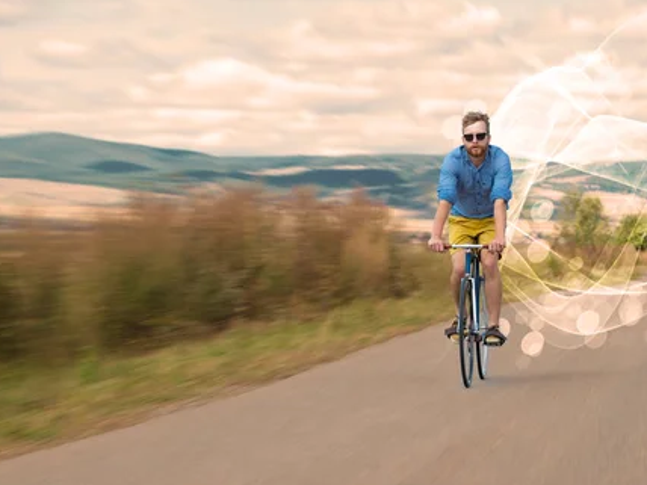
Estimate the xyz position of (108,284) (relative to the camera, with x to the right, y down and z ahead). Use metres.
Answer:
(-2.48, 0.49, 13.32)

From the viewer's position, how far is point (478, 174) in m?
10.1

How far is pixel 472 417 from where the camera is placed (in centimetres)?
865

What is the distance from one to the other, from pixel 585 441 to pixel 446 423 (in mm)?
1151

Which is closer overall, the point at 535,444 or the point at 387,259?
the point at 535,444

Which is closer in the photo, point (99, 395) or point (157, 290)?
point (99, 395)

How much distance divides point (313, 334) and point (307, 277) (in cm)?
303

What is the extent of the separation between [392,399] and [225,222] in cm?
666

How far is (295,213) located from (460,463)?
11214mm

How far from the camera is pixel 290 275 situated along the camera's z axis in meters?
17.8

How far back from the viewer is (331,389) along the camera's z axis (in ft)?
33.9

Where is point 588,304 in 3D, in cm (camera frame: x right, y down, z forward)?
(552, 129, 2386)

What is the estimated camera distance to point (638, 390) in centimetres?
1004

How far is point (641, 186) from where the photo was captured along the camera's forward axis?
1424 centimetres

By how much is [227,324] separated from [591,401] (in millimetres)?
7472

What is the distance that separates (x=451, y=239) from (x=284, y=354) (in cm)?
312

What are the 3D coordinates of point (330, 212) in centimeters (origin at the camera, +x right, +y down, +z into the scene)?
(11, -50, 1915)

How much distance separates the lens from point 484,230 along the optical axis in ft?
35.0

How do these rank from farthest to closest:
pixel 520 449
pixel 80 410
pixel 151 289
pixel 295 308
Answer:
pixel 295 308 > pixel 151 289 > pixel 80 410 > pixel 520 449

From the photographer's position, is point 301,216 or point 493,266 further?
point 301,216

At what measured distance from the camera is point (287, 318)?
17247 millimetres

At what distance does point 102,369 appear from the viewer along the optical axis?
1190 centimetres

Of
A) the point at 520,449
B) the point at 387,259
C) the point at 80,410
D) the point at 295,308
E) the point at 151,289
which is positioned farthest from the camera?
the point at 387,259
